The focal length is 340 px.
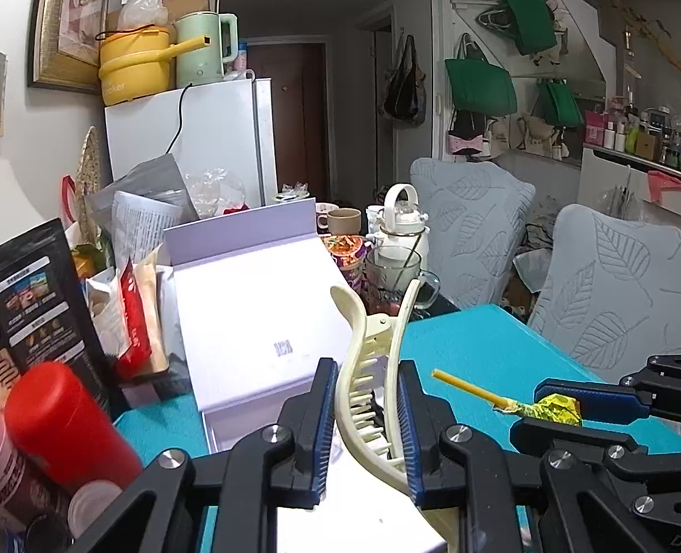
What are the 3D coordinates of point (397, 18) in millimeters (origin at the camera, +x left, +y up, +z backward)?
(-379, 1878, -1918)

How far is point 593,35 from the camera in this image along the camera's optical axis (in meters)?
1.037

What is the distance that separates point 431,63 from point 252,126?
1.372m

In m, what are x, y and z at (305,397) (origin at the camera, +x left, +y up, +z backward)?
(0.011, -0.036, -0.097)

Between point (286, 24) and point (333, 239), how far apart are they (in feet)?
10.882

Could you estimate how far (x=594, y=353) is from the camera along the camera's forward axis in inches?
17.74

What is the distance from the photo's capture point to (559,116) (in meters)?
1.767

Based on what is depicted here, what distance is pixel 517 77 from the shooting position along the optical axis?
179.8 centimetres

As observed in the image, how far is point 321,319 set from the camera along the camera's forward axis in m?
0.406

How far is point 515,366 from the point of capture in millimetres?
412

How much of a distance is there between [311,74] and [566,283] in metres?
3.751

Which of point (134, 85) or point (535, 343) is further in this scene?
point (134, 85)

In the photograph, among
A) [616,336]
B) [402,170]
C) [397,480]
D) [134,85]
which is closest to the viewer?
[397,480]

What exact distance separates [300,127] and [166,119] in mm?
3107

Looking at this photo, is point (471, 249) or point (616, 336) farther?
point (471, 249)

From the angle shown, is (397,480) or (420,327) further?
(420,327)

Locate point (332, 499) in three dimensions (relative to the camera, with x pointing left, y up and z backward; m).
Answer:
(0.011, -0.213, -0.275)

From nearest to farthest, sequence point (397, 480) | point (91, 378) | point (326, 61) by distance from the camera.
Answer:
point (397, 480), point (91, 378), point (326, 61)

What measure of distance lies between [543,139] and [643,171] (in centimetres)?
112.1

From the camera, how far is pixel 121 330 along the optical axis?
354mm

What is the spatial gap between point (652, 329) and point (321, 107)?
3.867 meters

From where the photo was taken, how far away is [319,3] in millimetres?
2128

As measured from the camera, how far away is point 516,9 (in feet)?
4.610
